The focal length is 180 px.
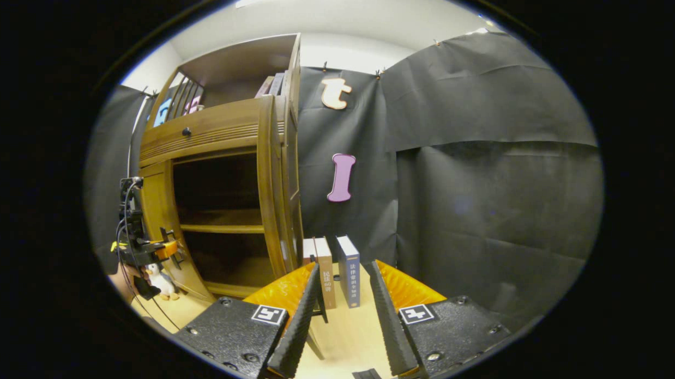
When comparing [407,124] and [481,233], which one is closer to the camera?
[481,233]

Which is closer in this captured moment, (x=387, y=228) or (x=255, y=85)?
(x=255, y=85)

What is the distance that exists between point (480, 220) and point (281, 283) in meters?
0.757

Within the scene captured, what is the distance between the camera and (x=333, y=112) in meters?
1.093

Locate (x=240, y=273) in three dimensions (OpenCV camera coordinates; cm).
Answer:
(-45.0, 42.9, 62.1)

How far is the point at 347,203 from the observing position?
1192 millimetres

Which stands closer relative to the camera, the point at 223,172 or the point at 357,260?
the point at 357,260

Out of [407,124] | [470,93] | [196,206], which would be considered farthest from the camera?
[407,124]

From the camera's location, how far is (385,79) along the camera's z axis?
43.76 inches

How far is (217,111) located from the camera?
35.7 centimetres

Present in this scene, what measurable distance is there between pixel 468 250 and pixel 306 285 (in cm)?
78.6

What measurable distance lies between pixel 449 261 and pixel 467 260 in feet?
0.363

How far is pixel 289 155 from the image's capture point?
0.505 meters

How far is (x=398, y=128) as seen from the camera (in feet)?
3.389

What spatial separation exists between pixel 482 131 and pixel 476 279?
720 mm

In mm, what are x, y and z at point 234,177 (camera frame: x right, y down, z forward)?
(-515, -73, 762)

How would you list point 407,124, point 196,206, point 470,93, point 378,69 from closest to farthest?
point 470,93 < point 196,206 < point 407,124 < point 378,69

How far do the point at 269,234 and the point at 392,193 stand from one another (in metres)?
1.205

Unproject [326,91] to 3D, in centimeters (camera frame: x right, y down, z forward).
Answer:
(-8.0, -79.2, 105.7)

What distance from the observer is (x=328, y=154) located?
1.112m

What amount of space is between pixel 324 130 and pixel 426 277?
1.215m

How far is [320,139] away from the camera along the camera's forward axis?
108.7cm

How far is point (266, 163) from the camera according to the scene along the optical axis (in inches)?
5.18
